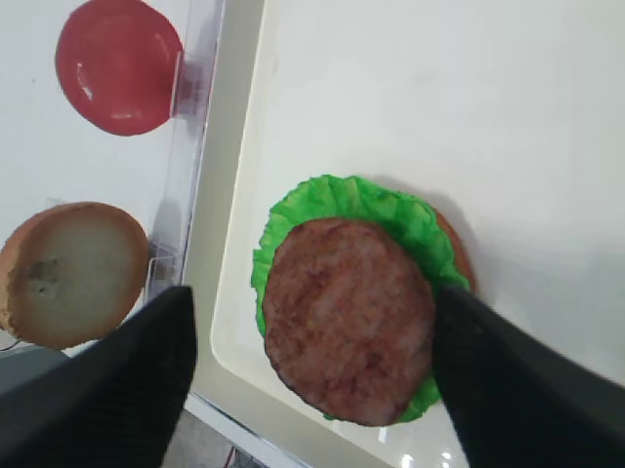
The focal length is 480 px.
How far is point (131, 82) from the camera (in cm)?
27.7
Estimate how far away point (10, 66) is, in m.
0.45
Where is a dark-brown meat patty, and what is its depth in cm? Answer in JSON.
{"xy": [348, 304], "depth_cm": 20.0}
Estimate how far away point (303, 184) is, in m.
0.24
